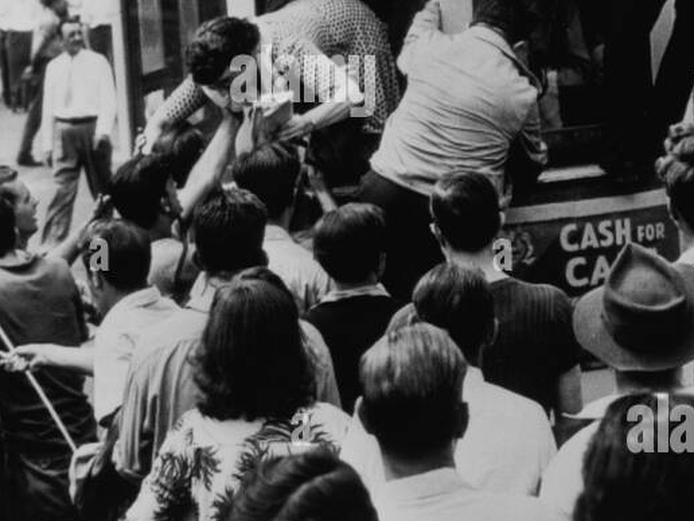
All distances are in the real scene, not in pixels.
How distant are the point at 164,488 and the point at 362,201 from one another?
2112mm

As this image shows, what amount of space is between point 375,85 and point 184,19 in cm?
103

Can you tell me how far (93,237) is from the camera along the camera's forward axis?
493cm

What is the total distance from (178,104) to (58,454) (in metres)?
1.58

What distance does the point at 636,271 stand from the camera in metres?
4.11

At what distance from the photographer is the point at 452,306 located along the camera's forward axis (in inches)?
171

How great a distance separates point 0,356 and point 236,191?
0.80m

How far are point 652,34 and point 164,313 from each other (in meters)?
2.62

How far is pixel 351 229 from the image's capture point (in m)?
4.73

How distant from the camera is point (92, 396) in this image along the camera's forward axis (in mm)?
5032

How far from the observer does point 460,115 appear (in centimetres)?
601

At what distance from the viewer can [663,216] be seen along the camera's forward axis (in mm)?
6807

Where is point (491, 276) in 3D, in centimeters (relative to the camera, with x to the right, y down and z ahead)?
(38, 4, 505)

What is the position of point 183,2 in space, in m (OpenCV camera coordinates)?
(-0.62, -0.98, 7.32)

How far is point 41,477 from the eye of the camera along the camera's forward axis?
16.6ft

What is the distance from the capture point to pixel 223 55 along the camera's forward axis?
5903 mm

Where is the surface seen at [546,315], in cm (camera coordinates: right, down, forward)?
(49, 13, 479)

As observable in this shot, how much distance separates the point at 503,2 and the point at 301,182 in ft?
3.12
